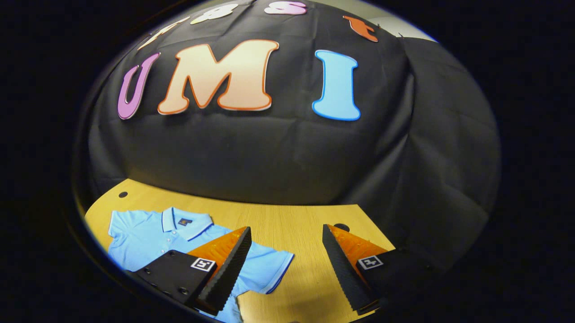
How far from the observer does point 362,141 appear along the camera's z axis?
0.448 meters

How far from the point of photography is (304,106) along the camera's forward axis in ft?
1.245

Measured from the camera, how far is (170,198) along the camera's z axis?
1.241 ft

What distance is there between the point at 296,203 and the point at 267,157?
22.5 cm

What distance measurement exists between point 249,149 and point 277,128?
105 millimetres

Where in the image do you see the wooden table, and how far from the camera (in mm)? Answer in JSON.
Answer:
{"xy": [287, 224], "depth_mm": 386}

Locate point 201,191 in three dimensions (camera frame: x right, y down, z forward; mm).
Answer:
(-308, 107, 434)

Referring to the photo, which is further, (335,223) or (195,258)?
(335,223)

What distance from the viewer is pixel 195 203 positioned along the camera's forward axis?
0.402 meters

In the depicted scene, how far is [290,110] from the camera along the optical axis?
37.8 centimetres

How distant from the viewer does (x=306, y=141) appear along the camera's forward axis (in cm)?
41.5

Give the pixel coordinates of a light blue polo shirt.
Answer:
(148, 237)

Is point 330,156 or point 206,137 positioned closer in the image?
point 206,137

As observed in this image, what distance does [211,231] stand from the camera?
298mm

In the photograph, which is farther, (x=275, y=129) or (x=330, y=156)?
(x=330, y=156)

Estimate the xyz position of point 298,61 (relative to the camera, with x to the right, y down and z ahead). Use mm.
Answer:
(32, -362, 332)

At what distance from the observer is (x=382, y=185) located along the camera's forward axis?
55.2 centimetres

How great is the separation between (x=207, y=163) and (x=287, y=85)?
35.8 cm

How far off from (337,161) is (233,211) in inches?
15.17
